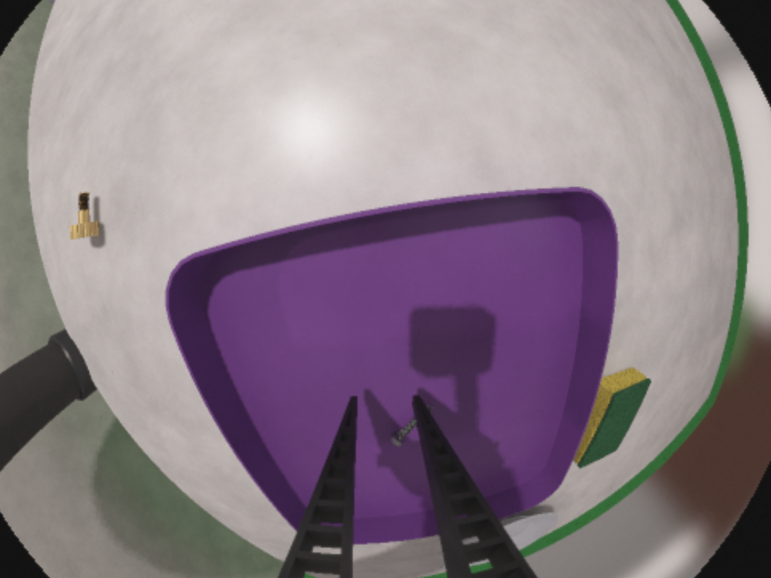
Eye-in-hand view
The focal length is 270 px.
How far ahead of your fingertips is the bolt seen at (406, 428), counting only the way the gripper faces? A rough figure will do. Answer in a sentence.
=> The approach depth from the fingertips to the bolt seen at (406, 428) is about 0.02 m.
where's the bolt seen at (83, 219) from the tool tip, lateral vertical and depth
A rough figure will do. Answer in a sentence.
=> To touch the bolt seen at (83, 219), the robot must shift its gripper 0.24 m to the left, 0.12 m up and 0.01 m forward.
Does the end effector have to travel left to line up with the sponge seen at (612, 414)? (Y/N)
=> N
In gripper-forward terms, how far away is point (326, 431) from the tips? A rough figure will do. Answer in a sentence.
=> The forward distance from the fingertips along the tool axis to point (326, 431) is 0.03 m.
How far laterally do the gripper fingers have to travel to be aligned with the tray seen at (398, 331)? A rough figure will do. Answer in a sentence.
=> The side-to-side move that centers the gripper on the tray seen at (398, 331) is 0.01 m to the right.
